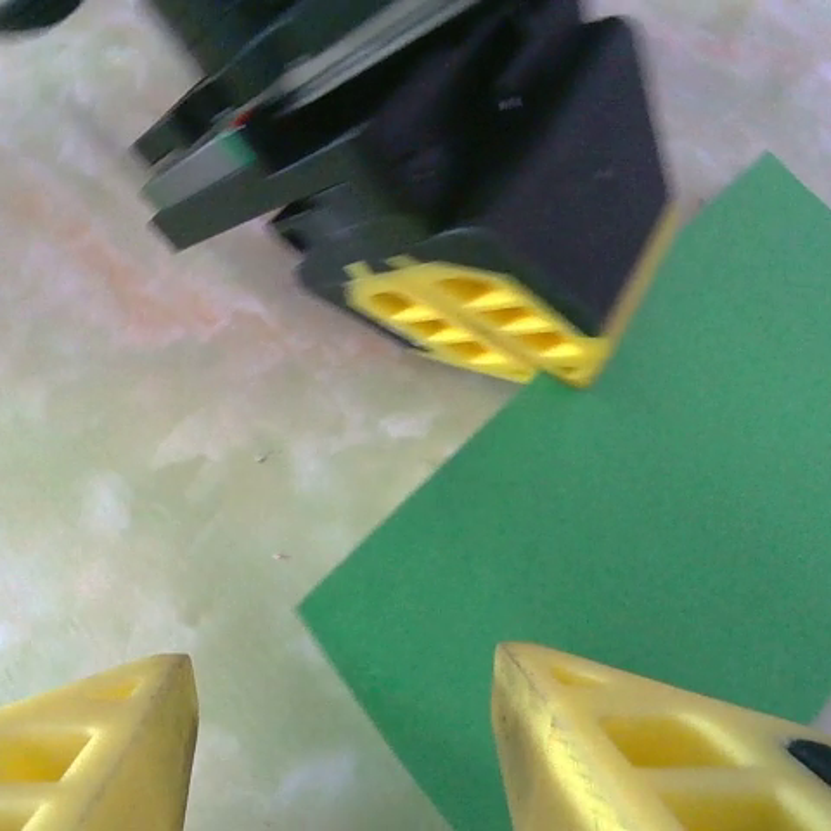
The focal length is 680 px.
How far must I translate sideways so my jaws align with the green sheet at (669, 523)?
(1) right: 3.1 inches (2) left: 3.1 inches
1
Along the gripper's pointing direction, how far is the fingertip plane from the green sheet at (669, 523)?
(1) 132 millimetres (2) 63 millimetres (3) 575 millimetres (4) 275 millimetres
2
